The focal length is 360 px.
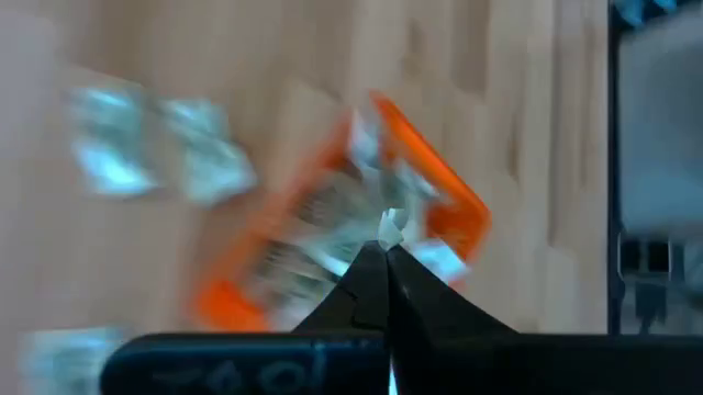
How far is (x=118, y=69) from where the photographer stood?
19.9 cm

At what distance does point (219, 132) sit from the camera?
214 millimetres

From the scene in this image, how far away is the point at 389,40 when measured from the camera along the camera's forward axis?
11.05 inches

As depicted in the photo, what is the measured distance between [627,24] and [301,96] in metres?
0.445

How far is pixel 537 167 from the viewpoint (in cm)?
34.0

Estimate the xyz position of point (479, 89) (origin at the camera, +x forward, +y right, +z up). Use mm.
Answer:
(318, 112, 100)

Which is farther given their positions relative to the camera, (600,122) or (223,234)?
(600,122)

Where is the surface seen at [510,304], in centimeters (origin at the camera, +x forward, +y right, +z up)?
(30.6, 13.5, -9.0)

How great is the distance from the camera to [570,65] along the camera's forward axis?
0.383 m

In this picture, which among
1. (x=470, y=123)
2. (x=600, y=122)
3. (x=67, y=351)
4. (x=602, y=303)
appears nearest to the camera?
(x=67, y=351)

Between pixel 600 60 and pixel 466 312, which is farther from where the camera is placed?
pixel 600 60

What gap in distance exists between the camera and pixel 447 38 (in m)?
0.308

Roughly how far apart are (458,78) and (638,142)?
260 mm

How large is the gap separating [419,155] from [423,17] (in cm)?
14.4

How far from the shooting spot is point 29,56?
0.597 feet

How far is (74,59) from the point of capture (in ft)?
0.624

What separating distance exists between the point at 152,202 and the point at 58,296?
63 millimetres

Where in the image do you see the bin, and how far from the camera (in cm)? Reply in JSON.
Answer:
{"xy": [441, 198], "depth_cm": 24.0}
